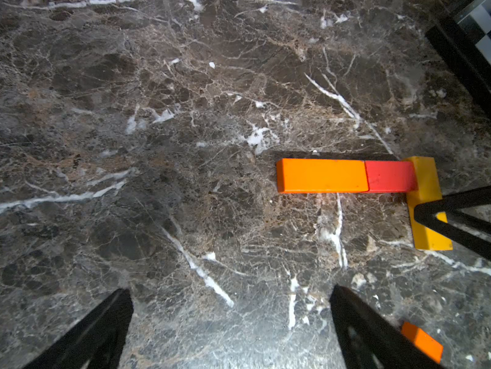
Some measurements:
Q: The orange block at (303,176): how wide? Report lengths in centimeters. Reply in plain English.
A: It's about 3.0 centimetres across.
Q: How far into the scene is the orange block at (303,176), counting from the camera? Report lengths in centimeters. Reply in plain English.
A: Estimated at 19.1 centimetres.
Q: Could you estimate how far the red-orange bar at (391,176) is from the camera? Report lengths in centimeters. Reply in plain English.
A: 21.0 centimetres from the camera.
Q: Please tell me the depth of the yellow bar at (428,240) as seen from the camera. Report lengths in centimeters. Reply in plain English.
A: 20.4 centimetres, roughly.
